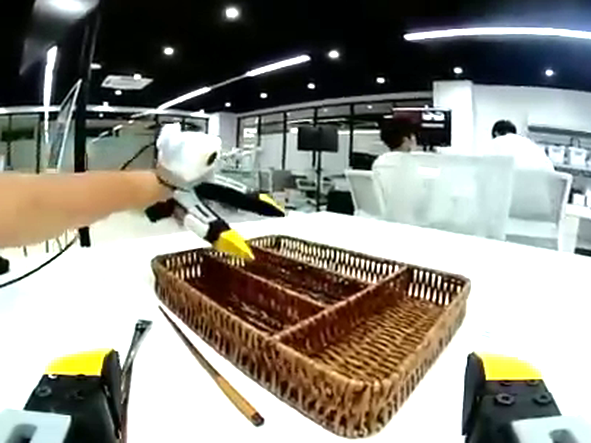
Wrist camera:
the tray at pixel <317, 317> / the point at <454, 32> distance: 4.297 meters
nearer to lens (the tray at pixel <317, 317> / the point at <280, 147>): The tray at pixel <317, 317>
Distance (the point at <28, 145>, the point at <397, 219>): 6.247 meters
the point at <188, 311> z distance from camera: 0.316 meters
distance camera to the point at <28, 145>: 3.998 meters
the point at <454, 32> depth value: 3.058 meters
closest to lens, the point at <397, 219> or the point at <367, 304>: The point at <367, 304>
